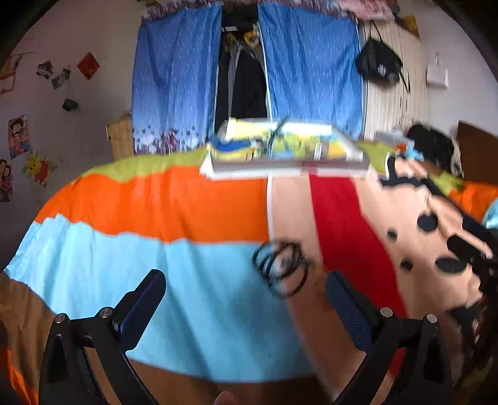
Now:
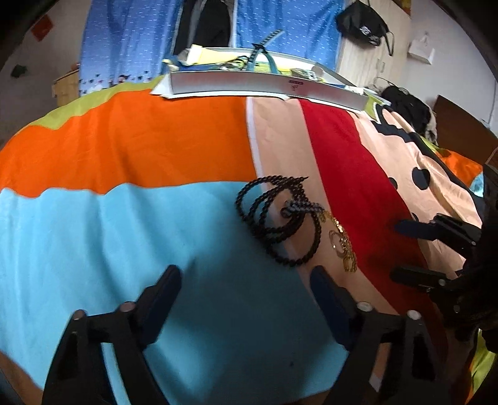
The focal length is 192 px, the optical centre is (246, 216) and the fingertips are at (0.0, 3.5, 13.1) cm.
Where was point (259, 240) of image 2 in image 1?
[264, 281]
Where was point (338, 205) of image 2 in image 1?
[329, 258]
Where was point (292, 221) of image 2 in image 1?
[287, 271]
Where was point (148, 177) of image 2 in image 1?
[198, 235]
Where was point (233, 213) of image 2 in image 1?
[250, 264]
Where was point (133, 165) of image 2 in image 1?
[188, 226]
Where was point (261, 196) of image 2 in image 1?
[269, 254]
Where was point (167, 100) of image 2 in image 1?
[210, 180]
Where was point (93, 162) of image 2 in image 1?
[159, 219]
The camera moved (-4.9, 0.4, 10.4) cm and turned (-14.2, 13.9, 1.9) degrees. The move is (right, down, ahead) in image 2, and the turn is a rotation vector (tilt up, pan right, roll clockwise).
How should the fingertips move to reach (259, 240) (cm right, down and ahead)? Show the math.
Match in image 1: (264, 281)
Lens distortion: small
With the camera's turn undone = (264, 281) rotated by (14.2, -13.9, -1.9) degrees = (218, 231)
Disparity in x = 218 - 259 = -41 px
Pixels from centre = 218 - 246 = -28 px
Depth = (focal length × move right - pixels from centre × move ahead) / disparity = (192 × (-4.9) - (-28) × 10.4) / (-41) = (-940.8 - (-291.2)) / (-41) = -649.6 / (-41) = 15.8 cm
Right of the camera = (x - centre x) × depth / focal length = (259 - 246) × 15.8 / 192 = 1.1 cm
Down from the camera = (y - centre y) × depth / focal length = (240 - 216) × 15.8 / 192 = 2.0 cm
Offset = (right, down, depth) - fingertips = (1.1, 2.0, 15.8) - (0.0, 3.5, 13.1) = (1.1, -1.5, 2.7) cm
Between the fingers? no
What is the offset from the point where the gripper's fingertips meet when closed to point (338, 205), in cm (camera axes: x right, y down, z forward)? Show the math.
Match in image 1: (329, 258)
Lens distortion: small
With the camera's turn undone = (329, 258) rotated by (14.2, -13.9, -1.9) degrees = (277, 207)
Disparity in x = 277 - 338 = -61 px
Pixels from centre = 277 - 246 = 31 px
Depth = (focal length × move right - pixels from centre × move ahead) / disparity = (192 × (-4.9) - 31 × 10.4) / (-61) = (-940.8 - 322.4) / (-61) = -1263.2 / (-61) = 20.7 cm
Right of the camera ≈ 10.9 cm
Down from the camera ≈ -1.3 cm
Offset = (right, down, depth) - fingertips = (10.9, -1.3, 20.7) - (0.0, 3.5, 13.1) = (10.9, -4.8, 7.6) cm
Between the fingers? no
